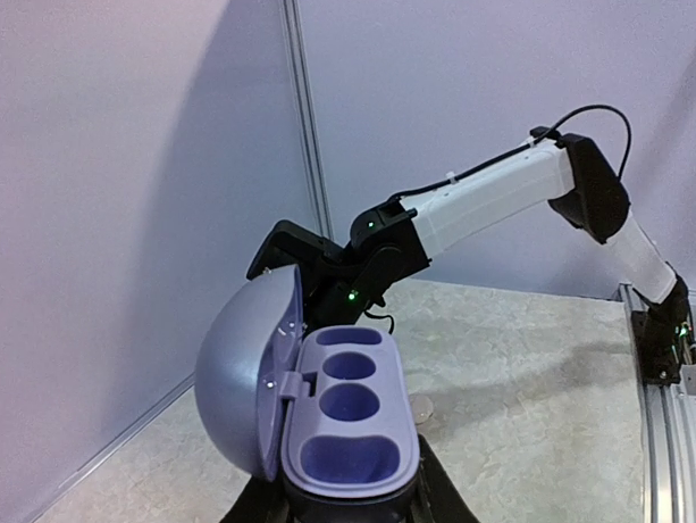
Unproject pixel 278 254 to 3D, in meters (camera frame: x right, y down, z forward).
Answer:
(-0.067, -0.007, 0.368)

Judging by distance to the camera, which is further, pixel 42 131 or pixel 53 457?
pixel 53 457

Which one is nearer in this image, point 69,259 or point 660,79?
point 69,259

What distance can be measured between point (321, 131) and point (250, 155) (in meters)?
0.225

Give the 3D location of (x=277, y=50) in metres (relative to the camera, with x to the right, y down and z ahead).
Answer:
(-0.161, -0.481, 0.786)

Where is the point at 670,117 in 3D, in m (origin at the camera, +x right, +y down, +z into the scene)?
(0.609, -0.266, 0.517)

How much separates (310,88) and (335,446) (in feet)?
3.036

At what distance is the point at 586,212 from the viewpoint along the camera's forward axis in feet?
1.171

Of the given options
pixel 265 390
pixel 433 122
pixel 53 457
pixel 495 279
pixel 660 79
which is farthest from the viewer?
pixel 495 279

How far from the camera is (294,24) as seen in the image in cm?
79.6

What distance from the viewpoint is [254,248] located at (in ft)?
2.646

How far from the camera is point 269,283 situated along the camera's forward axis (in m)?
0.089

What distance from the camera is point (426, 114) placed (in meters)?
0.768

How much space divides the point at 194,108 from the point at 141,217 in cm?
22.1

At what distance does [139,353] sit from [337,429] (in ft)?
2.037

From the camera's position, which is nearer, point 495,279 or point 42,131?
point 42,131

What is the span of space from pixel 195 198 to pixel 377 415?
0.659m

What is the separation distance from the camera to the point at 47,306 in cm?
42.6

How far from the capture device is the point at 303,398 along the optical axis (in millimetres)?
78

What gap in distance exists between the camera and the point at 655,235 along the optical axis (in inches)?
24.48

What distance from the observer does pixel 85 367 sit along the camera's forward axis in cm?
48.1

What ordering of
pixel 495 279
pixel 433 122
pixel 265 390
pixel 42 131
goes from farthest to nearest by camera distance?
pixel 495 279 → pixel 433 122 → pixel 42 131 → pixel 265 390

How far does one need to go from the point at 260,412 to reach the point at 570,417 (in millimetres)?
536
